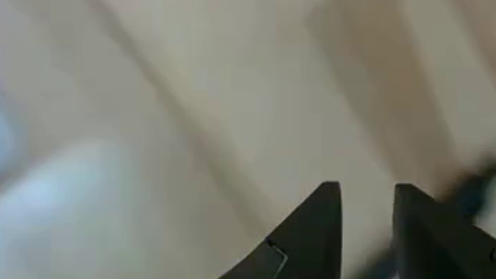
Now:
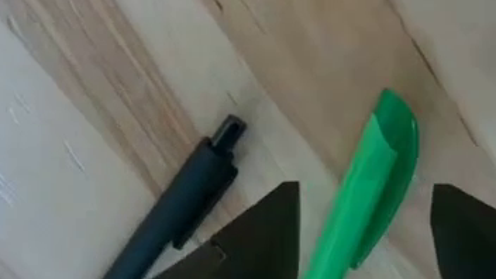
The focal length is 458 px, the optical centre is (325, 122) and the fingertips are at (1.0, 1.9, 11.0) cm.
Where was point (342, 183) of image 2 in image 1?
out of view
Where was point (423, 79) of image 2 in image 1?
out of view
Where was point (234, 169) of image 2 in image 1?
[481, 200]
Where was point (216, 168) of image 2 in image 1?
[474, 199]
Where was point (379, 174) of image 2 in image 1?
out of view
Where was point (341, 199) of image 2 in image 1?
out of view
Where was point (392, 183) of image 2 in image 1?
out of view
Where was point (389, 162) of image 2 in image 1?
out of view
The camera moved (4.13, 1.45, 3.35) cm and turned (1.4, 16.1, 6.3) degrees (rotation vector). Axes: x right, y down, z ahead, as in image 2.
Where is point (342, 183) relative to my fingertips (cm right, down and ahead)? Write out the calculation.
In image 1: out of view, so can't triangulate
Depth ≈ 13.8 cm
Right of the camera = (x - centre x) · depth / focal length = (342 - 325) · 13.8 / 458 = 0.5 cm
Down from the camera = (y - centre y) · depth / focal length = (183 - 122) · 13.8 / 458 = 1.8 cm
From the fingertips = (right, down, depth) - fingertips = (0.5, 1.8, 13.8) - (1.0, 1.9, 11.0) = (-0.5, -0.1, 2.8) cm
Is that point where the fingertips would close? no
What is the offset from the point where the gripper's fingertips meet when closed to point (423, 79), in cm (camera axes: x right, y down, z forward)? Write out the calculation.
In image 1: out of view, so can't triangulate
Depth ≈ 13.8 cm
Right of the camera = (x - centre x) · depth / focal length = (423 - 325) · 13.8 / 458 = 3.0 cm
Down from the camera = (y - centre y) · depth / focal length = (79 - 122) · 13.8 / 458 = -1.3 cm
From the fingertips = (right, down, depth) - fingertips = (3.0, -1.3, 13.8) - (1.0, 1.9, 11.0) = (2.0, -3.2, 2.8) cm
Is that point where the fingertips would close? no
